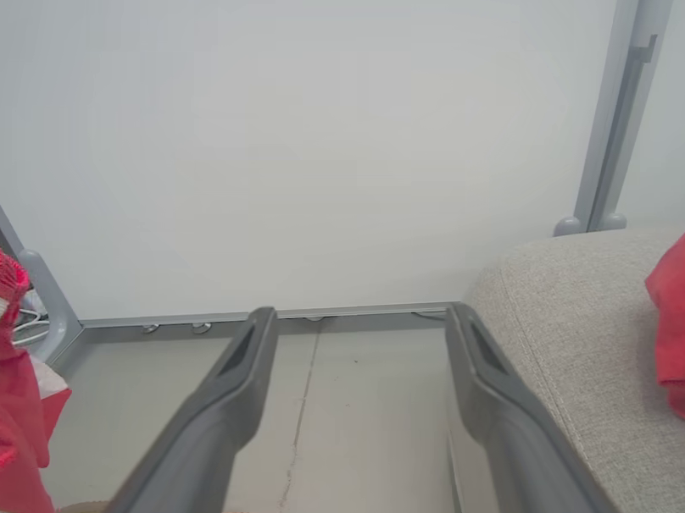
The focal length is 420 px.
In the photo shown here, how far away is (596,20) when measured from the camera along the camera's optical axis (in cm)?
54.9

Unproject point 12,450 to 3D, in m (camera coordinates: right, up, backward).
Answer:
(-0.192, -0.113, -0.236)

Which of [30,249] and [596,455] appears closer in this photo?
[596,455]

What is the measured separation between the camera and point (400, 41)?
573 millimetres

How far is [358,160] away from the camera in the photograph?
0.658 m

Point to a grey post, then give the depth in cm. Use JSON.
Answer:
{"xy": [626, 104], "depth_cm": 59.9}

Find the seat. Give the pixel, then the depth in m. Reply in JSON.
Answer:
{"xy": [576, 349], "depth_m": 0.283}

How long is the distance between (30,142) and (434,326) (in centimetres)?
77.1

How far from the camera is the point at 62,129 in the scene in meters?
0.649

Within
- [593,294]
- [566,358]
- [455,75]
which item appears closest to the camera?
[566,358]

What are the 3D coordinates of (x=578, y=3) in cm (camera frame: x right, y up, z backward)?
(30.7, 32.9, -54.0)

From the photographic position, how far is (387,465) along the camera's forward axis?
0.590m

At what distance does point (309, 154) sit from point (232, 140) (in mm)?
116

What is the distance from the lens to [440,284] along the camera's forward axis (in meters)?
0.770

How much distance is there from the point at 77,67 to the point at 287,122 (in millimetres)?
300

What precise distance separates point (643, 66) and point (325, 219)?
1.684 ft

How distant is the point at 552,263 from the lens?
37.9 centimetres

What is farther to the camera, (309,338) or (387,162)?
(309,338)

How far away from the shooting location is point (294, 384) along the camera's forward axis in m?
0.746
